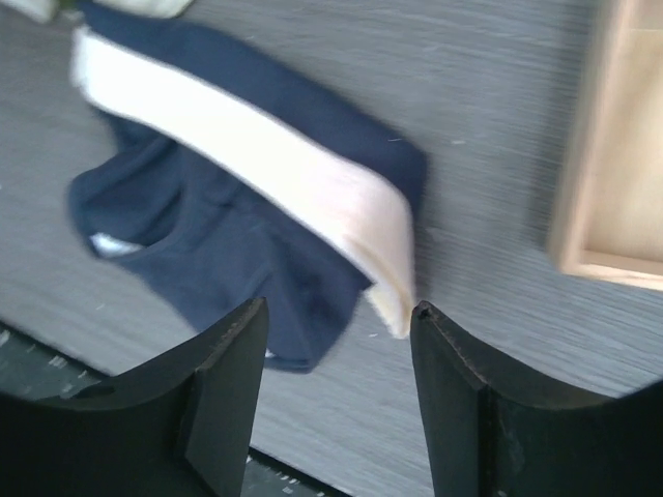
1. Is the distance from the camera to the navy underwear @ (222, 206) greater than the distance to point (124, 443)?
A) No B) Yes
B)
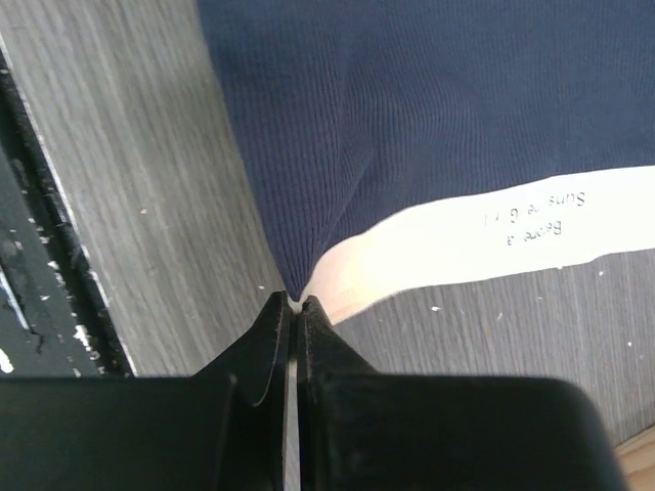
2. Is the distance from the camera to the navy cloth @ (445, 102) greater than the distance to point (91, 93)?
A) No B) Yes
B)
